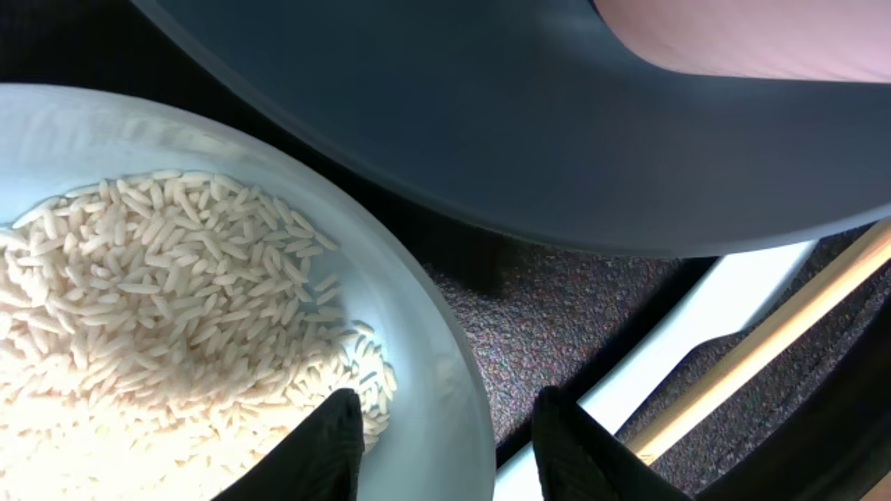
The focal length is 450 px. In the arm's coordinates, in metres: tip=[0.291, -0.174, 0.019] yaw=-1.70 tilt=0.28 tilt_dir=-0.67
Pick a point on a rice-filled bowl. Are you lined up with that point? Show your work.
Rice-filled bowl: at (81, 137)
Where the gripper would land: (436, 378)
Offset right in the image ≈ -0.068 m
Offset up in the image ≈ 0.056 m
Image right, in the arm's axes = (cos(yaw), sin(yaw)) = (cos(-1.70), sin(-1.70)) = (-0.129, -0.992)
Image up, in the arm's axes = (-sin(yaw), cos(yaw)) = (0.992, -0.129)
Move = offset right * image right + offset up * image up = -0.068 * (-0.129, -0.992) + 0.056 * (0.992, -0.129) = (0.064, 0.060) m
New position = tip + move = (0.291, -0.174) + (0.064, 0.060) = (0.355, -0.114) m
Distance to move = sqrt(0.064^2 + 0.060^2) = 0.088 m
Lined up (within 0.02 m)? 0.088 >= 0.02, so no
